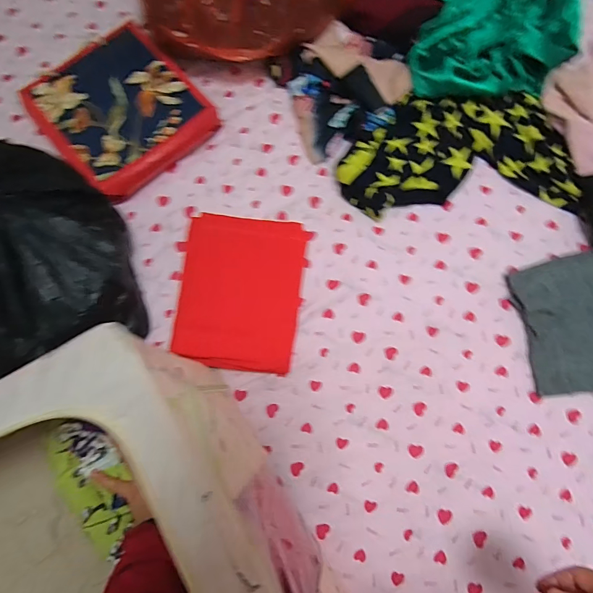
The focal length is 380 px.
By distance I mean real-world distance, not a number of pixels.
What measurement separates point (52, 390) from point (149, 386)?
0.079 meters

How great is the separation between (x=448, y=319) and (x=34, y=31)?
970mm

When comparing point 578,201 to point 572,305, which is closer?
point 572,305

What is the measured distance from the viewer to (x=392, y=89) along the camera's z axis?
681mm

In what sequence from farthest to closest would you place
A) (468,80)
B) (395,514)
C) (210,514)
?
(468,80) > (395,514) > (210,514)

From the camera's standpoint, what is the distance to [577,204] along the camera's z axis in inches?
26.61

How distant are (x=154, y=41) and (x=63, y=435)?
703mm

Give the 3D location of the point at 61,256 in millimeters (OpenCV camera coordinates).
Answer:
(-324, -56, 523)

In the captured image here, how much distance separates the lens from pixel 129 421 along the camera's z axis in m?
0.308

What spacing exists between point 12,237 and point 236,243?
31.1 cm

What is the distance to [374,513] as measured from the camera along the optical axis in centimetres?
57.0

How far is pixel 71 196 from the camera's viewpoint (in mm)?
588

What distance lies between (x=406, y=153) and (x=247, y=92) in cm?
33.1

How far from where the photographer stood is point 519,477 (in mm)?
579

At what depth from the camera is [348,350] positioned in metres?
0.628

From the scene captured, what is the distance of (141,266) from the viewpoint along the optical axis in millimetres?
652

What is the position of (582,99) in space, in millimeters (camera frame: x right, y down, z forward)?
(503, -346, 668)

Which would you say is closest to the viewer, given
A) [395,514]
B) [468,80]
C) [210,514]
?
[210,514]

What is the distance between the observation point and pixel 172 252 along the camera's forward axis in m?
0.665

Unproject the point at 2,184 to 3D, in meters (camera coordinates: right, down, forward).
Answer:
(-0.416, -0.159, 0.537)

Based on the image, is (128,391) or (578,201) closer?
(128,391)

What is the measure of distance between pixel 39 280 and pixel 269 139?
0.449 m

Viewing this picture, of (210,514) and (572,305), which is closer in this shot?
(210,514)
